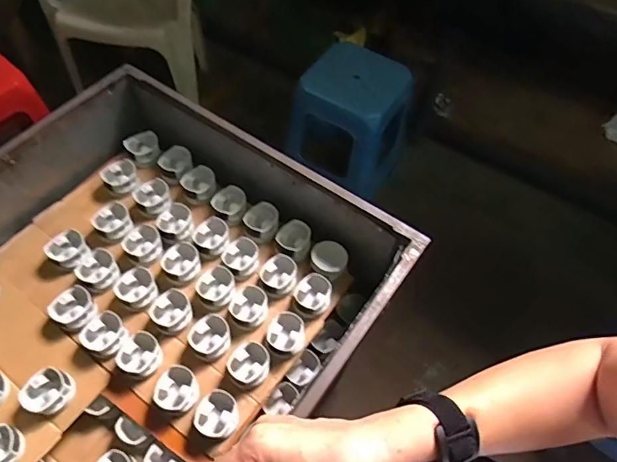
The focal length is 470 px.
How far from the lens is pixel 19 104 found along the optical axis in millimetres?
1324

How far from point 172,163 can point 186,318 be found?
1.208 ft

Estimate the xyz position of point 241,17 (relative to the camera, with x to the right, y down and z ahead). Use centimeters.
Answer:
(-28.2, -88.5, 199.4)

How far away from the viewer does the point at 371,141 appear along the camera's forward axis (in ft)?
4.621

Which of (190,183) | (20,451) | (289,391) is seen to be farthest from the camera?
(190,183)

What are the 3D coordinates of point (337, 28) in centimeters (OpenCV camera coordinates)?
(10.4, -75.5, 180.6)

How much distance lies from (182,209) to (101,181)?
0.212m

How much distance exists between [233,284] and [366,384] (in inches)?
27.22

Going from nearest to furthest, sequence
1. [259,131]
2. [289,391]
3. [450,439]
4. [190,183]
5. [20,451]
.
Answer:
[450,439] → [20,451] → [289,391] → [190,183] → [259,131]

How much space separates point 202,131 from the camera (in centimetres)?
101.2

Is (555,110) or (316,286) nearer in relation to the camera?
(316,286)

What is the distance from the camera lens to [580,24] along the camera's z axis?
1336 millimetres

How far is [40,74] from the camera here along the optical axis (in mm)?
1703

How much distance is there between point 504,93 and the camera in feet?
5.368

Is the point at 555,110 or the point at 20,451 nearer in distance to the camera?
the point at 20,451

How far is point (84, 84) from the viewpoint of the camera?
1.695m

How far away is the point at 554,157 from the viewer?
161.5 cm

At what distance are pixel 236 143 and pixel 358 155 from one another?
1.873 feet

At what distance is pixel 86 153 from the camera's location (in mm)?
1028

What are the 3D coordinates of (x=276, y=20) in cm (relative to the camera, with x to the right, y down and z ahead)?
(-13.2, -84.6, 194.1)

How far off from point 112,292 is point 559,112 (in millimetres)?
1530

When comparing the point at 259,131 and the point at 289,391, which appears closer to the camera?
the point at 289,391

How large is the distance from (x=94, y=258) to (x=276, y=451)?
2.456 ft
